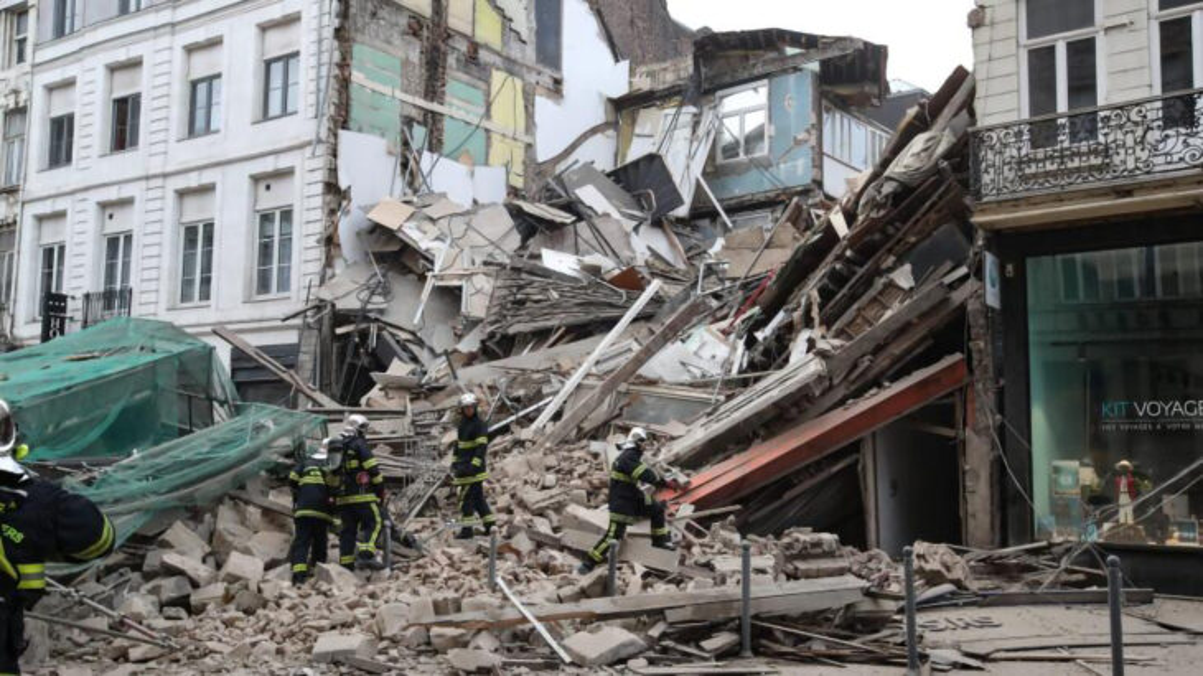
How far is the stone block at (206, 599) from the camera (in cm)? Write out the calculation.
Endpoints: (189, 604), (227, 590)
Real span: about 38.2 cm
Apparent span = sqrt((227 - 189)^2 + (604 - 590)^2) = 40 px
Focal length: about 1080 px
Depth = focal length * real span / apparent span = 1080 * 38.2 / 40 = 1031.4 cm
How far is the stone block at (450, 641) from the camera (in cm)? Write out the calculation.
Endpoints: (429, 639), (470, 639)
Real span: about 32.0 cm
Apparent span = 470 - 429 = 41 px
Depth = focal length * real span / apparent span = 1080 * 32.0 / 41 = 842.9 cm
